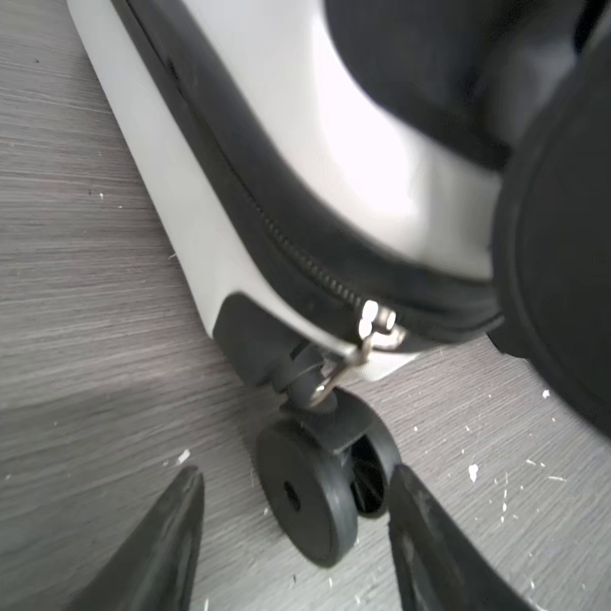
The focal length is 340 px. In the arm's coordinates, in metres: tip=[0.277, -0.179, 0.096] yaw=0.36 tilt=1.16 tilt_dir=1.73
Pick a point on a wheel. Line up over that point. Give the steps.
Wheel: at (373, 452)
Spot straight below the gripper: (209, 523)
Offset right in the picture ≈ 0.048 m
Offset up in the picture ≈ 0.018 m
Picture right, in the arm's axes = (cos(yaw), sin(yaw)) = (cos(0.36), sin(0.36)) = (0.936, 0.352)
Picture up, in the arm's axes = (-sin(yaw), cos(yaw)) = (-0.352, 0.936)
Move = offset right * picture right + offset up * picture up = 0.048 * (0.936, 0.352) + 0.018 * (-0.352, 0.936) = (0.039, 0.034) m
New position = tip + move = (0.277, -0.179) + (0.039, 0.034) = (0.316, -0.145) m
Distance to move = sqrt(0.039^2 + 0.034^2) = 0.052 m
Already lined up (within 0.02 m)? 0.052 >= 0.02, so no
